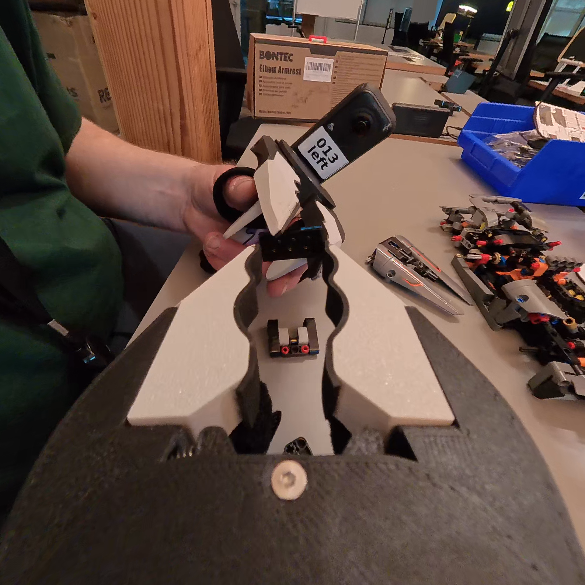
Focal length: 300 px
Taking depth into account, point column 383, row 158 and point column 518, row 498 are 61 cm apart.
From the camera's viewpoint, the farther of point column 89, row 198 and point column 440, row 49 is point column 440, row 49.
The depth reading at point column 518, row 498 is 5 cm.
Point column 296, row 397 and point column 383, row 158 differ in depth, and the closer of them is point column 296, row 397.
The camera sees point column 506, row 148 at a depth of 51 cm.
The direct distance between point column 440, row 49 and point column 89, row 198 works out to 492 cm.
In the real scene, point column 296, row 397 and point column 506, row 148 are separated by 58 cm, point to point.
